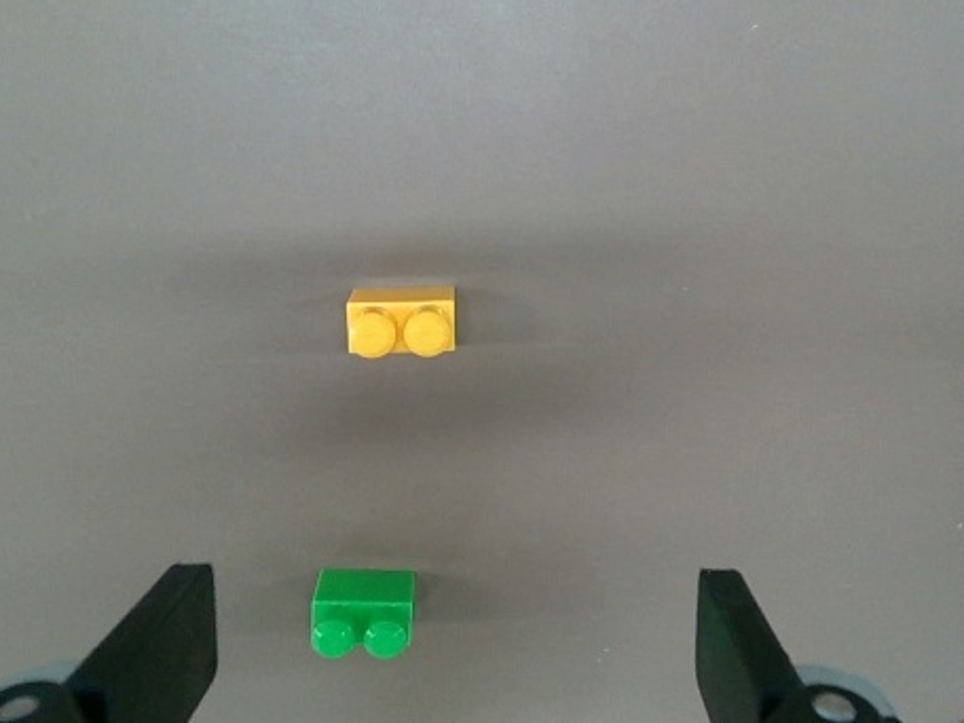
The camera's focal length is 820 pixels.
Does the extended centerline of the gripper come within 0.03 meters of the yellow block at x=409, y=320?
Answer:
No
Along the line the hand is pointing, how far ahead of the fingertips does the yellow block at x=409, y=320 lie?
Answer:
30.4 centimeters
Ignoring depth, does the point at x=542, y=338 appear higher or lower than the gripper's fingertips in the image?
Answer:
Higher
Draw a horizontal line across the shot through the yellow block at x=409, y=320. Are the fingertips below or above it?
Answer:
Below
